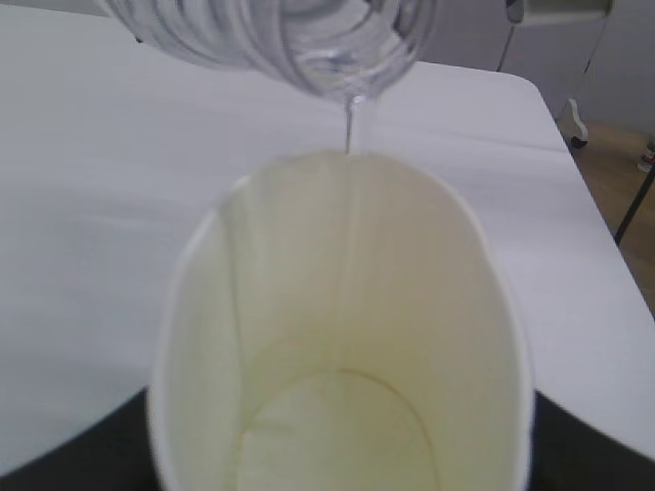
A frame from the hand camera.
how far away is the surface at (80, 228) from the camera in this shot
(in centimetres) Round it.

Along the camera's viewing axis, the surface at (80, 228) is 27 cm out.

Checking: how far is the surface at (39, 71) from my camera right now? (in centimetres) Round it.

The surface at (39, 71) has a depth from the camera of 42 cm.

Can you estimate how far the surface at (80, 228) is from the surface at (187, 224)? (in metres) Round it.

As the crow flies, the surface at (187, 224) to the surface at (80, 228) is 0.06 m.

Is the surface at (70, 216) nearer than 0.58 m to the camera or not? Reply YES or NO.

YES

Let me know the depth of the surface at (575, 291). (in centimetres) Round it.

The camera sees the surface at (575, 291) at a depth of 28 cm.

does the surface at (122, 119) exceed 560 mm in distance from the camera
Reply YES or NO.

NO

